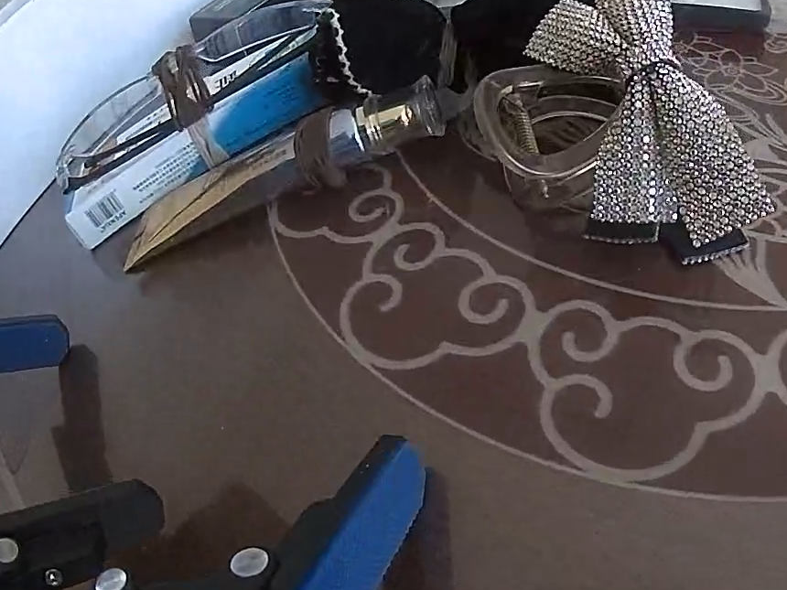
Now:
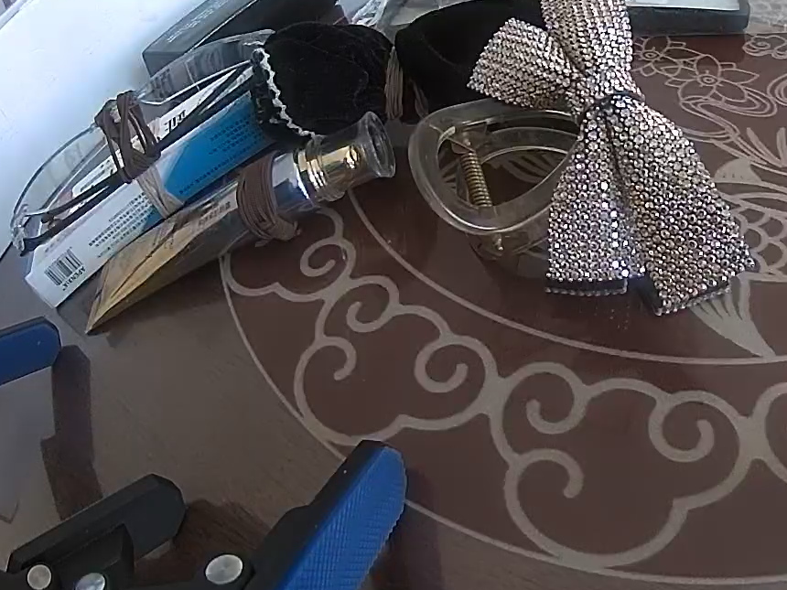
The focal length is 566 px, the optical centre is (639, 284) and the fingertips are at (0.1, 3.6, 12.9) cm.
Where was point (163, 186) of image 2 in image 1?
[212, 137]
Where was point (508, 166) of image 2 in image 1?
[547, 132]
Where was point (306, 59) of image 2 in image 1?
[369, 24]
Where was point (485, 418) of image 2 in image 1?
[523, 346]
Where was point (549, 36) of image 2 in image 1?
[600, 13]
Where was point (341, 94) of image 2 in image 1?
[402, 57]
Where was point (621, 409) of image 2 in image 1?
[649, 342]
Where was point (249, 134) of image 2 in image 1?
[302, 93]
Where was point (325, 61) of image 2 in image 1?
[388, 26]
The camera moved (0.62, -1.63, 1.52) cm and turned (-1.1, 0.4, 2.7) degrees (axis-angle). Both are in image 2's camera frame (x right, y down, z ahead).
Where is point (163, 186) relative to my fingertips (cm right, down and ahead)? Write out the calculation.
Match in image 1: (212, 137)
Lens distortion: too large to triangulate
Estimated depth ≈ 14.1 cm
Right of the camera ≈ -16.4 cm
Down from the camera ≈ -3.4 cm
From the fingertips = (right, down, depth) - fingertips = (-16.4, -3.4, 14.1) - (0.1, 3.6, 12.9) = (-16.5, -7.0, 1.2) cm
If I closed now, would that point be between the fingertips? no
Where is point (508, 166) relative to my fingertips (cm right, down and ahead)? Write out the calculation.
Match in image 1: (547, 132)
Lens distortion: small
Corrected for the turn = (547, 132) rotated by (1.1, -0.4, -2.7) degrees = (535, 125)
Shift in y = 125 - 166 = -41 px
Pixels from centre = 125 - 284 = -159 px
Depth = (focal length * move down - pixels from centre * move ahead) / shift = (566 * (-1.63) - (-159) * 1.52) / (-41) = (-922.58 - (-241.68)) / (-41) = -680.9 / (-41) = 16.6 cm
Right of the camera ≈ -4.0 cm
Down from the camera ≈ -3.6 cm
From the fingertips = (right, down, depth) - fingertips = (-4.0, -3.6, 16.6) - (0.1, 3.6, 12.9) = (-4.1, -7.2, 3.7) cm
If I closed now, would that point be between the fingertips? no
